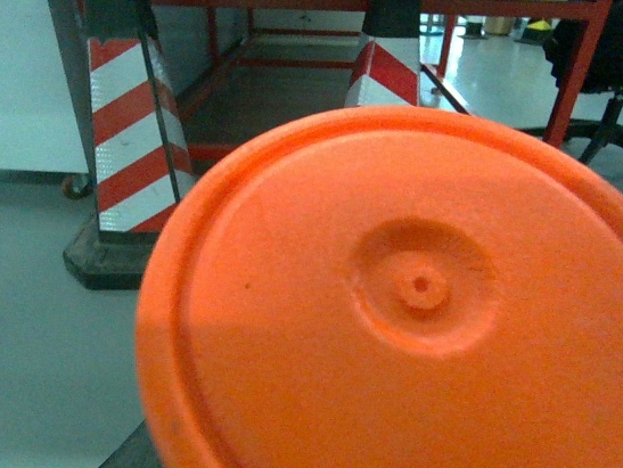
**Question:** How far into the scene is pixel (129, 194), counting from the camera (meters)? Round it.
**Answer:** Roughly 0.99 m from the viewpoint.

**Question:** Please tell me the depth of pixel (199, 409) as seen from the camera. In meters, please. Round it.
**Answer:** Looks like 0.07 m.

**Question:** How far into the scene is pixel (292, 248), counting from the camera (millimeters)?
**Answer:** I'd estimate 80 mm.

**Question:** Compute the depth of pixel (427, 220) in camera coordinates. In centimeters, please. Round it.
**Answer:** Roughly 8 cm.

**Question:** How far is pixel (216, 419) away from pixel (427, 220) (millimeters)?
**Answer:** Roughly 47 mm in a straight line.

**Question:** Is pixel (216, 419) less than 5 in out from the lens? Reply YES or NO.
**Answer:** YES.

